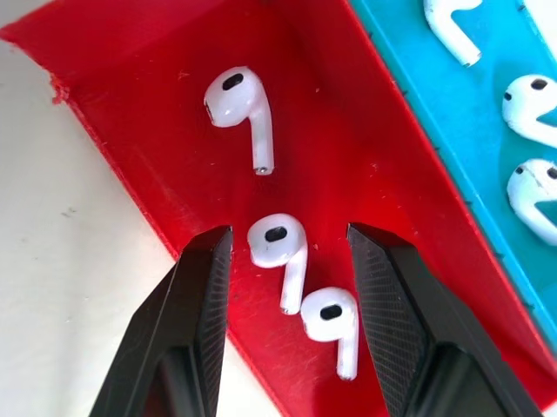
Query: How far is point (x=212, y=403) away from the earbuds at (x=276, y=248), in inches?
Result: ~1.8 in.
Query: From where the camera sits, does point (x=23, y=279) lie nearer than point (x=364, y=282)? (yes/no)
Result: No.
Query: Quick one: depth of the earbuds at (x=276, y=248), in inches?
Result: ~4.1 in.
Query: Can you tell how far point (x=392, y=221) is from the camera, in inches?
Result: ~4.9 in.
